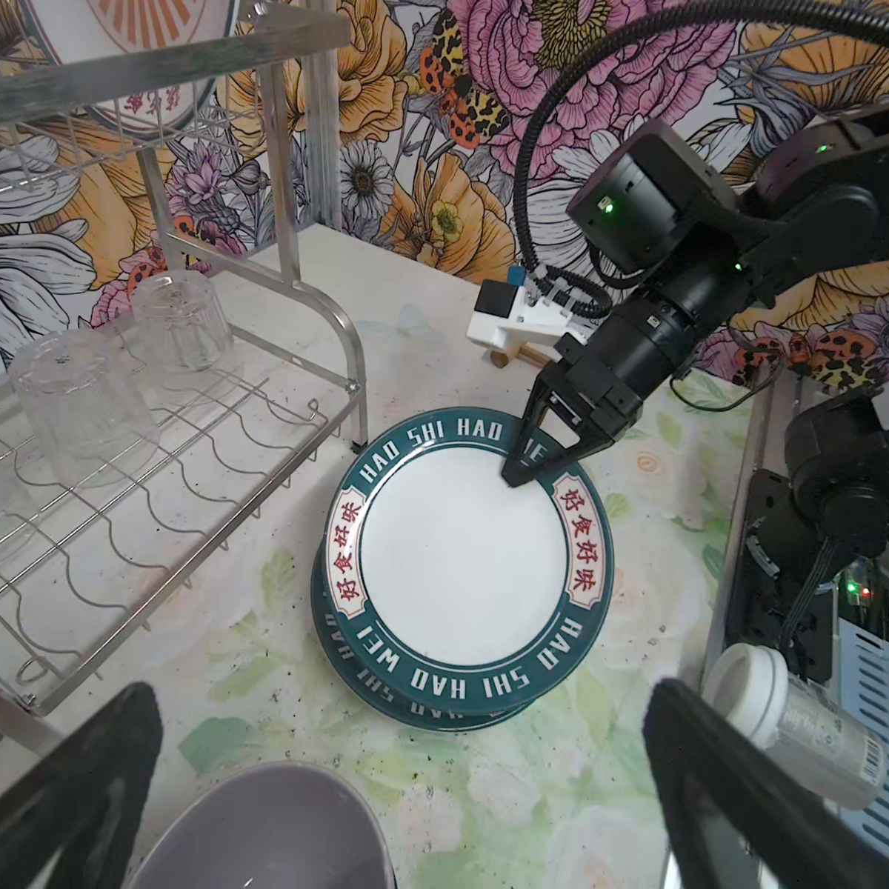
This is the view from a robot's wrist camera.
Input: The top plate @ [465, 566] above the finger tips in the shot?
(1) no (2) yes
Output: 2
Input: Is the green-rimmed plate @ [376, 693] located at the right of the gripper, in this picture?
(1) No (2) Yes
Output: 1
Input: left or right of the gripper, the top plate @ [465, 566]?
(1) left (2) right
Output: 2
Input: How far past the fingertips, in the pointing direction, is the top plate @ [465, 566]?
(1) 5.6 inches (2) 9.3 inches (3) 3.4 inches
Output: 2
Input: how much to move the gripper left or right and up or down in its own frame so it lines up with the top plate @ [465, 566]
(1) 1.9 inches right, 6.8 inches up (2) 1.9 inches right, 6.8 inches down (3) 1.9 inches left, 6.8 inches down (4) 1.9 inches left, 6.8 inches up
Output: 2
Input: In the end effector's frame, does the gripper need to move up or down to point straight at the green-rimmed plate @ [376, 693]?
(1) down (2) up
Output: 1
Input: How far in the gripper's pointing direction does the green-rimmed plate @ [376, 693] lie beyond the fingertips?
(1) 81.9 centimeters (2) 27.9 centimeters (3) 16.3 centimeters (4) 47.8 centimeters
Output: 3
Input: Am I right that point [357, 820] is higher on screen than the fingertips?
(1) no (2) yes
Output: 1
